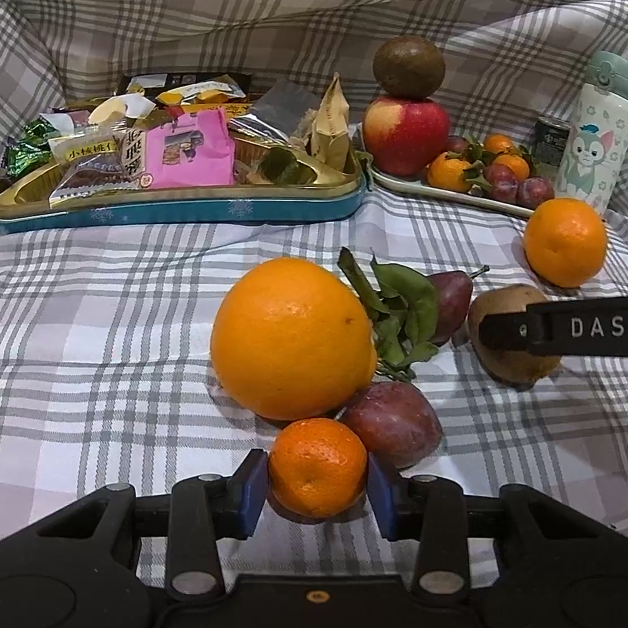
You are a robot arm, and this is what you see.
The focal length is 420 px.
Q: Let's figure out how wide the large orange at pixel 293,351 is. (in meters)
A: 0.065 meters
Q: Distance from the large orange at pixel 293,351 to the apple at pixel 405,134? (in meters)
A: 0.246 meters
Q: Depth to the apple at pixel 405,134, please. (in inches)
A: 11.9 inches
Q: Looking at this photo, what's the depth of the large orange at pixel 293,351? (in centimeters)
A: 15.5 centimeters
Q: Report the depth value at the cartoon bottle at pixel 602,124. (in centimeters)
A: 28.3 centimeters
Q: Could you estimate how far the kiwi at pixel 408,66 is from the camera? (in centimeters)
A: 26.6 centimeters
